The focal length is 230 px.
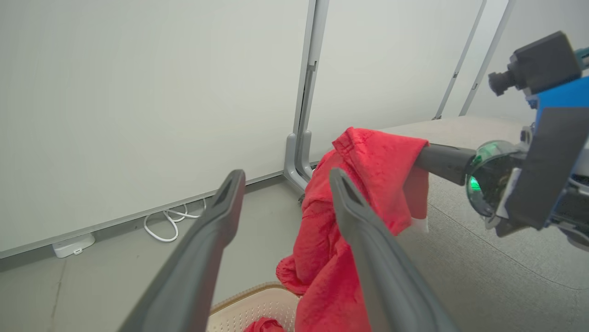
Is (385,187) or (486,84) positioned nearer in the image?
(385,187)

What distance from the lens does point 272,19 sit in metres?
0.621

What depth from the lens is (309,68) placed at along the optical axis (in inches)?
30.40

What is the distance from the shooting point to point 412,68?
1.068 metres

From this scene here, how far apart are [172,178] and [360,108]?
0.800 metres

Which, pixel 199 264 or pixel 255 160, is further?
pixel 255 160

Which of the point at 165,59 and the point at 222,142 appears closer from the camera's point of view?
the point at 165,59

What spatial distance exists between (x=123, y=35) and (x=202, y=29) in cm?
16.8

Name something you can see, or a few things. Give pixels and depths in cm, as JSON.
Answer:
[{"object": "basket", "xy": [258, 306], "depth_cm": 44.0}]

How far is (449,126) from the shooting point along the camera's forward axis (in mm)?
739

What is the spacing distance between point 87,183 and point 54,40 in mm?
323

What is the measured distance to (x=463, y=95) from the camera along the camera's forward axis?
1.315 m

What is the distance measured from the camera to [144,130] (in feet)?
1.843

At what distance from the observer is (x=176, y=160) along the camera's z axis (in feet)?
2.122

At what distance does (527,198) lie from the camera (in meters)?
0.110

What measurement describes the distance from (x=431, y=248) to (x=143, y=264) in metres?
0.698

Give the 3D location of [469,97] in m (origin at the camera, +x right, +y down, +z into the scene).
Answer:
(1.021, -0.363, 1.287)

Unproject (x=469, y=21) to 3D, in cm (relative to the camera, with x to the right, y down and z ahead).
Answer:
(91.1, -72.1, 112.8)
